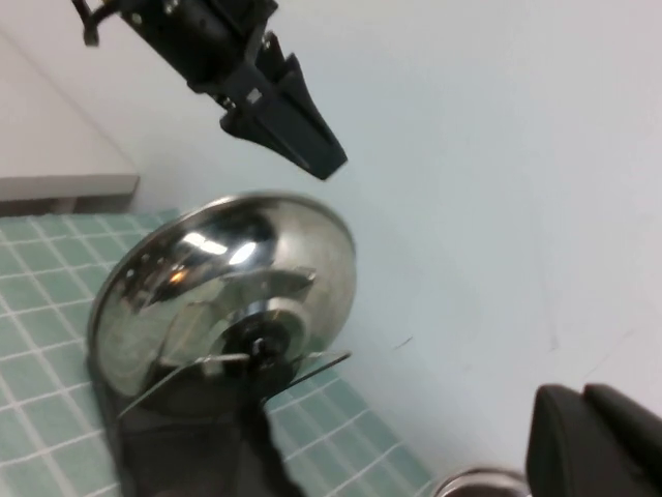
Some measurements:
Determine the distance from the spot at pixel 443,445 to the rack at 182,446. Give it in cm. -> 27.1 centimetres
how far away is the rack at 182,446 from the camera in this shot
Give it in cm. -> 51.9 centimetres
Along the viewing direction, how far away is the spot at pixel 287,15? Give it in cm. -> 67.7 centimetres
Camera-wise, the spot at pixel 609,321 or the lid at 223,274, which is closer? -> the lid at 223,274
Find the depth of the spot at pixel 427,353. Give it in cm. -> 64.0 centimetres
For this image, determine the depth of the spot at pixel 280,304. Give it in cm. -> 43.9 centimetres
